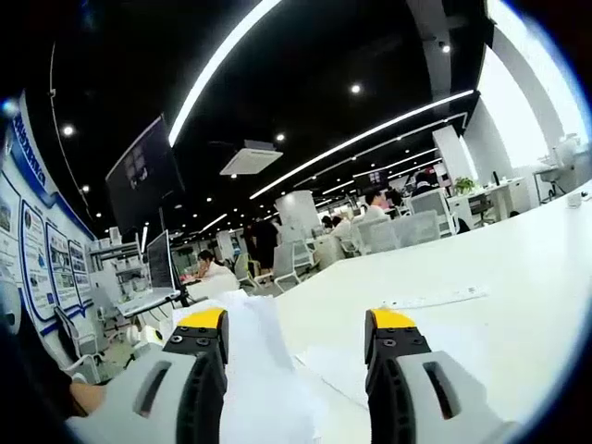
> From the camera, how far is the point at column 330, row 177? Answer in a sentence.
That's 17.6 feet.
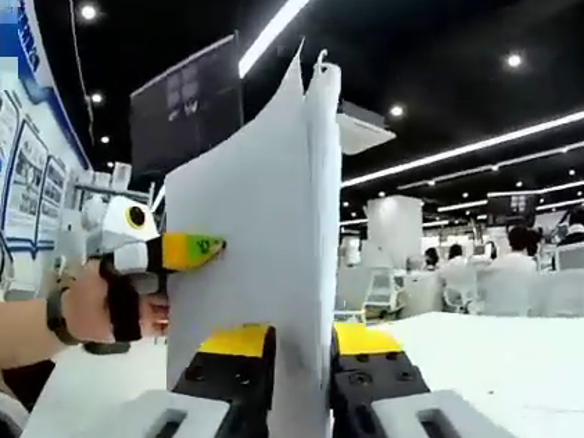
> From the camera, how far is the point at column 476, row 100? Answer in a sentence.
That's 9.4 feet.
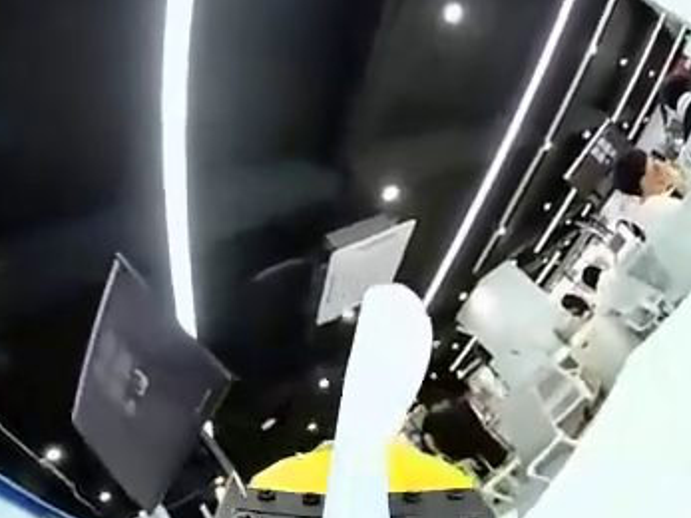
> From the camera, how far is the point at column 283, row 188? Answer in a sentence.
That's 9.7 feet.
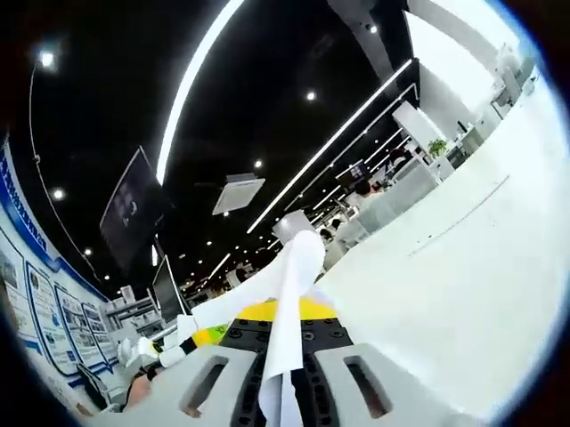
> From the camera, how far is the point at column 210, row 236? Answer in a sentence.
That's 15.9 feet.
